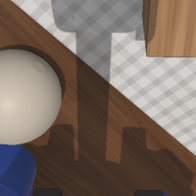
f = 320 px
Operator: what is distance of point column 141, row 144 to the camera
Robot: Looks like 17.2 cm.
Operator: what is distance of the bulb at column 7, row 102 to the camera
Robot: Looks like 11.3 cm.
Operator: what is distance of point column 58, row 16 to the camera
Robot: Looks like 12.8 cm.
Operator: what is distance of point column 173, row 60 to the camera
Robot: Looks like 13.7 cm.
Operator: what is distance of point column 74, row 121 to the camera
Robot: Looks like 16.5 cm.
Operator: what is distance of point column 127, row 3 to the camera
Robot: Looks like 12.2 cm.
